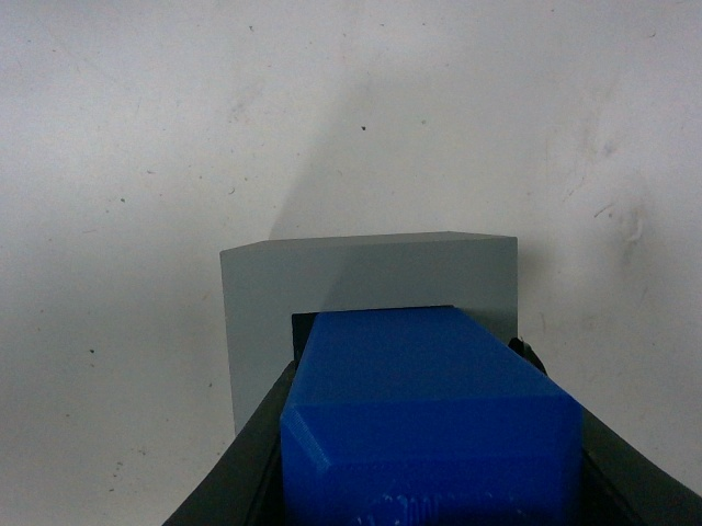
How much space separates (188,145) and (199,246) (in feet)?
0.152

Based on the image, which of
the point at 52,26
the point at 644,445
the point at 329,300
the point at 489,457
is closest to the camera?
the point at 489,457

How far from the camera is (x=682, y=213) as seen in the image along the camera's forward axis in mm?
218

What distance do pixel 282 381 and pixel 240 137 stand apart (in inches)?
5.66

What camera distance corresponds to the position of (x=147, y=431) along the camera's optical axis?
21.1cm

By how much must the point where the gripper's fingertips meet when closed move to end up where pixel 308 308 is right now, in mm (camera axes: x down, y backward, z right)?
(-10, -31, -21)

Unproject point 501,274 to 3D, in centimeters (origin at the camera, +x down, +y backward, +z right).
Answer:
(0.2, -13.1, 4.5)

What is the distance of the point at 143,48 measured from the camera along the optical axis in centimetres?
19.4

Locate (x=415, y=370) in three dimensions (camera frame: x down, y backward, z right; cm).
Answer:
(1.8, -7.8, 1.1)

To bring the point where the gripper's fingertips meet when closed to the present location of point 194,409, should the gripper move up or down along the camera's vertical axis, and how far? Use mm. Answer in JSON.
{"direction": "down", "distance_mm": 46}

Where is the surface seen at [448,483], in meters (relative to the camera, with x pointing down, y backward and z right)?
(0.030, -0.060, 0.013)

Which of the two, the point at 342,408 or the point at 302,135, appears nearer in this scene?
the point at 342,408

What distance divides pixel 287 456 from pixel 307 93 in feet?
0.566

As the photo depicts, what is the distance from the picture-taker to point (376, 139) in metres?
0.202

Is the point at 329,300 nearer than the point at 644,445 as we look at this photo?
Yes

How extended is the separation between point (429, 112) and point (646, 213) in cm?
12.1

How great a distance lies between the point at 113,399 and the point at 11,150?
0.124 meters

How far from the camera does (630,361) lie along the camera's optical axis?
224 mm

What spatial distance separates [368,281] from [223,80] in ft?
0.418

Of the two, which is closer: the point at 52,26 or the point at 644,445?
the point at 52,26

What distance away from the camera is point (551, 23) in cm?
20.5

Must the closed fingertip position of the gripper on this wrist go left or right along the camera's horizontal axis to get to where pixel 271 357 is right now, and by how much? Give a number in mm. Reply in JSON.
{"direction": "left", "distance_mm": 32}

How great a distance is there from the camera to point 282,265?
13.1 centimetres

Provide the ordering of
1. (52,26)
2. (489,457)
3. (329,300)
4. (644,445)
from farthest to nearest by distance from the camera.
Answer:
(644,445) → (52,26) → (329,300) → (489,457)

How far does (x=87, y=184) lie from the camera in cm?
19.8

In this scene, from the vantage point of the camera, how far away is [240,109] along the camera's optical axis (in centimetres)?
19.8

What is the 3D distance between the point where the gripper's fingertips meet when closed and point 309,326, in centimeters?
3.8
